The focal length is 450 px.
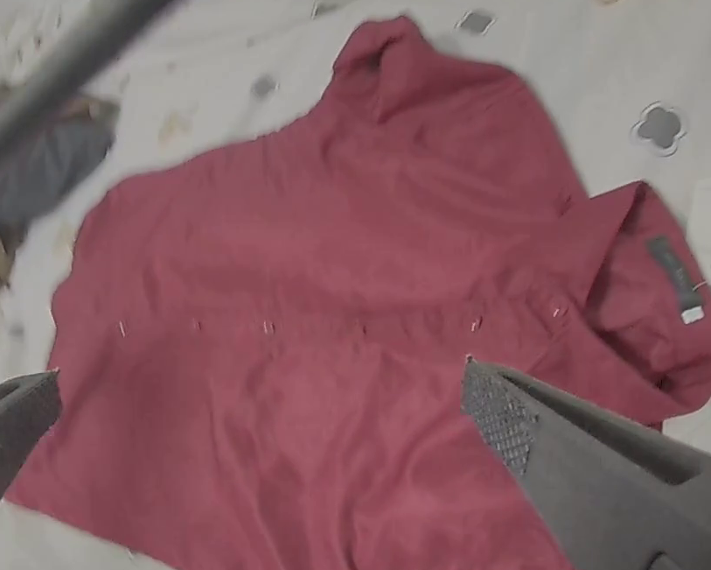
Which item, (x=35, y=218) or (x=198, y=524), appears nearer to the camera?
(x=198, y=524)

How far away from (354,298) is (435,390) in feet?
0.34

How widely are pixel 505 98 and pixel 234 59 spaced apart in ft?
1.45

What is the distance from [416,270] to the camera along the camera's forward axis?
0.37 meters

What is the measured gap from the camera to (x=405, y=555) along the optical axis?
294 millimetres

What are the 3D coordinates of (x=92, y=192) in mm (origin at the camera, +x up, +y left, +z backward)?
(138, 437, -663)

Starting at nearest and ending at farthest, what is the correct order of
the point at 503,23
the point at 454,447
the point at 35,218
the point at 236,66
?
the point at 454,447
the point at 503,23
the point at 236,66
the point at 35,218

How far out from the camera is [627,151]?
1.070 ft

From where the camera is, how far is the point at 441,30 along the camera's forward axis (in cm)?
45.1

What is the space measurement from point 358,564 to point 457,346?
0.538 ft

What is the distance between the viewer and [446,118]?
1.302 ft

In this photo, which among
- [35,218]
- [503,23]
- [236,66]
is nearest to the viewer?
[503,23]

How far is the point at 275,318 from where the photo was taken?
1.357 ft

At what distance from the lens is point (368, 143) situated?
428 mm

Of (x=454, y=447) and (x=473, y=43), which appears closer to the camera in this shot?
(x=454, y=447)

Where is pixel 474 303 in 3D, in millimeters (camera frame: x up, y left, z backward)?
(-15, -87, -340)

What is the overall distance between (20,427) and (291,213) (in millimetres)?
383

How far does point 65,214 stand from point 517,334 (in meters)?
0.73

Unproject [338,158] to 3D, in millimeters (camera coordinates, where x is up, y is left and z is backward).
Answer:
(124, 15, -437)

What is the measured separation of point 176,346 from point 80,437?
0.556 ft

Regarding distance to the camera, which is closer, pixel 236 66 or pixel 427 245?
pixel 427 245

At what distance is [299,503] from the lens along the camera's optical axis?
1.113 ft

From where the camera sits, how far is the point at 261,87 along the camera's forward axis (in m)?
0.56
